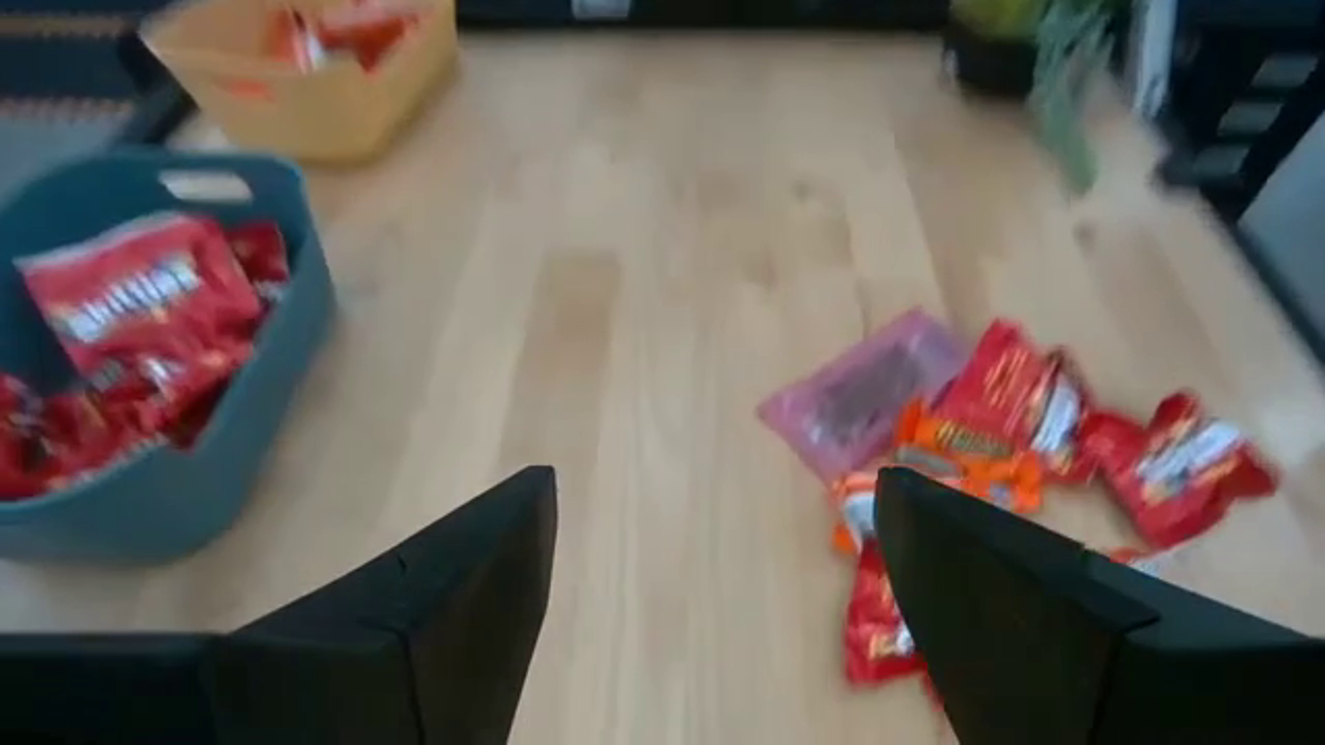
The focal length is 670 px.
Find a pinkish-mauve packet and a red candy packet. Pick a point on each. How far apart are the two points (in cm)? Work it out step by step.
Pinkish-mauve packet: at (835, 410), depth ≈ 33.5 cm
Red candy packet: at (1185, 466), depth ≈ 29.4 cm
Offset in the image plane ≈ 14.7 cm
Depth offset = 33.5 − 29.4 = 4.1 cm
Total distance = √(offset in the image plane² + depth offset²) = √(14.7² + 4.1²) = 15.3 cm
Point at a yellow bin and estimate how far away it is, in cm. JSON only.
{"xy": [324, 114], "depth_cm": 43.0}
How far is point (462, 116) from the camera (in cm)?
51.1
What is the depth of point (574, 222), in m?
0.430
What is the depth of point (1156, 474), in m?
0.295
